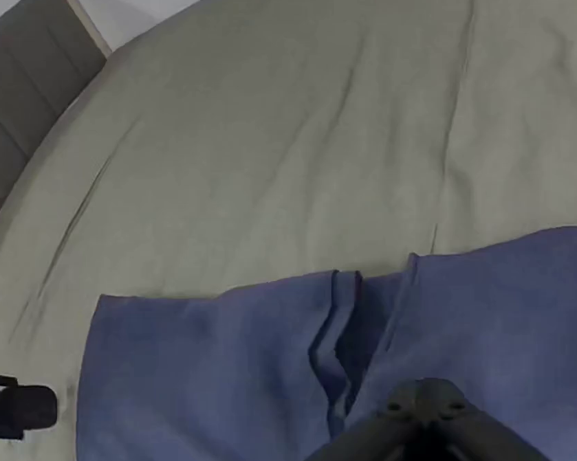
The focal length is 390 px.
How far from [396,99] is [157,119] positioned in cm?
36.2

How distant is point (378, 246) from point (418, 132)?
0.341 feet

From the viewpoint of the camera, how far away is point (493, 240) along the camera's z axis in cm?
20.4

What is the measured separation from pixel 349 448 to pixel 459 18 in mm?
438

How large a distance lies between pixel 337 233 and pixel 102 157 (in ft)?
1.517

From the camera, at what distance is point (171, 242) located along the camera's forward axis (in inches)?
13.81

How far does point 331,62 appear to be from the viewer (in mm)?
409

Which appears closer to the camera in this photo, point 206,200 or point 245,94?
point 206,200

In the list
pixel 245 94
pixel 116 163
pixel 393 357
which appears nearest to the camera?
pixel 393 357

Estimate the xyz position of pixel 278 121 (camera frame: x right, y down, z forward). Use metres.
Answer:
(-0.013, -0.106, 0.380)

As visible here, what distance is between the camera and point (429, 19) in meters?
0.385

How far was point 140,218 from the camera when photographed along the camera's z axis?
0.402 metres

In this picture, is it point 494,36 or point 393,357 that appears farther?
point 494,36

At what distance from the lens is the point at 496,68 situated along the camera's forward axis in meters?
0.287

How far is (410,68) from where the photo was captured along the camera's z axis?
0.339m

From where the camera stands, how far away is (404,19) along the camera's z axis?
40.8 centimetres

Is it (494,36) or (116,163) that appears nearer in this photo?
(494,36)

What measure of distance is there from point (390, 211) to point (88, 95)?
38.34 inches

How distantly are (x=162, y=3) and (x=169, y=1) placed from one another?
0.083 ft

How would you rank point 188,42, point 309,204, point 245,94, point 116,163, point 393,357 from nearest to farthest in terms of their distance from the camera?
point 393,357, point 309,204, point 245,94, point 116,163, point 188,42

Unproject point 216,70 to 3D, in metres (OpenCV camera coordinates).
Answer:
(-0.117, -0.229, 0.550)

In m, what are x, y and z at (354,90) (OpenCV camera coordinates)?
(0.058, -0.134, 0.356)

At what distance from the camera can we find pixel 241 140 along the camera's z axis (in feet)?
1.285
